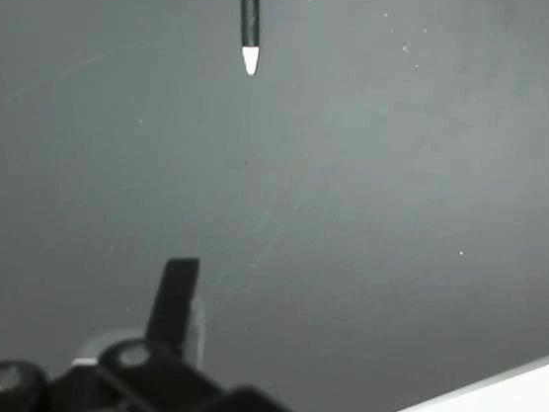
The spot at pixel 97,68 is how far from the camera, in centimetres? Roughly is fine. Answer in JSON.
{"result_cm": 51}
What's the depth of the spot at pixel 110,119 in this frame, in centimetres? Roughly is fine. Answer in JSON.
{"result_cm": 53}
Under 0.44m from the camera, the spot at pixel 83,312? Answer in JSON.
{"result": false}
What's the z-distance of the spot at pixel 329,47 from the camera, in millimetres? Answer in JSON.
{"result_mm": 507}
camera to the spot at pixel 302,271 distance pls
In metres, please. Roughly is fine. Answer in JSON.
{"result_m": 0.59}
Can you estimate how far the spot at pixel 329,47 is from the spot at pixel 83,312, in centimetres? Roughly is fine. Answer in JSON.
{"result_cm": 30}
